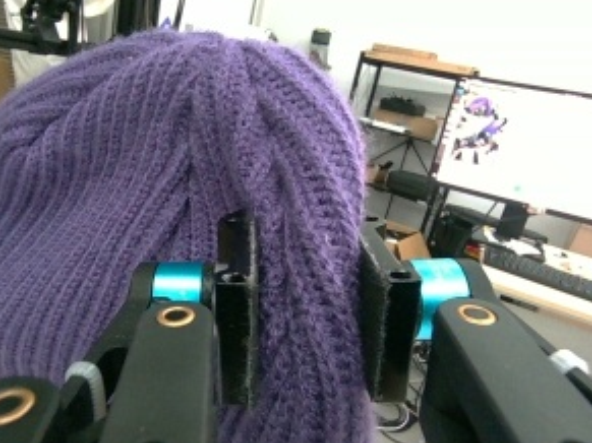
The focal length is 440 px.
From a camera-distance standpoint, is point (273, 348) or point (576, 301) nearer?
point (273, 348)

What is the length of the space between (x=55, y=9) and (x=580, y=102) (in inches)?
55.80

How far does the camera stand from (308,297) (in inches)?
3.43

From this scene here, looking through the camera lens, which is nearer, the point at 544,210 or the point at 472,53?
the point at 544,210

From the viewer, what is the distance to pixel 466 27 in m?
2.920

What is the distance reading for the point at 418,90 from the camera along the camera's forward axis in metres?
3.064

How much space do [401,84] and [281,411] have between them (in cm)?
325.8

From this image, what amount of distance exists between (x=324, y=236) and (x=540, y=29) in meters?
3.256

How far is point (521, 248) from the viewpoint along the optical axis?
148.6 cm

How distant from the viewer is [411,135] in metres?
2.886

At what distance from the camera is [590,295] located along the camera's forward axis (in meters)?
1.226

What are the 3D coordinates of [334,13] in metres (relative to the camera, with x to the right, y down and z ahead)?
(0.266, -1.485, 3.200)

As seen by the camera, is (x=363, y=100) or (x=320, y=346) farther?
(x=363, y=100)

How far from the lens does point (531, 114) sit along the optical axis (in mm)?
1413

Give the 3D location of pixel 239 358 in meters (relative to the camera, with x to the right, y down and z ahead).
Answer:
(-0.011, 0.026, 0.082)

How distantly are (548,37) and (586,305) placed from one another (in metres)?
2.178

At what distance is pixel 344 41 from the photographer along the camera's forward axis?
3.221 meters

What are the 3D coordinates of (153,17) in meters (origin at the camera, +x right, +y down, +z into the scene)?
(-0.354, -0.507, 1.069)

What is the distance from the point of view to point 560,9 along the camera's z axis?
2728 mm

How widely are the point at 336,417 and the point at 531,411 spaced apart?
4.2 centimetres

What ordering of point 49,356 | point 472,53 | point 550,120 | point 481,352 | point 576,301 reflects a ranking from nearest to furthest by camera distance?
point 481,352 < point 49,356 < point 576,301 < point 550,120 < point 472,53

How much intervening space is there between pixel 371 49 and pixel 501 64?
801mm

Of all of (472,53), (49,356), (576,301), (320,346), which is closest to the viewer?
(320,346)
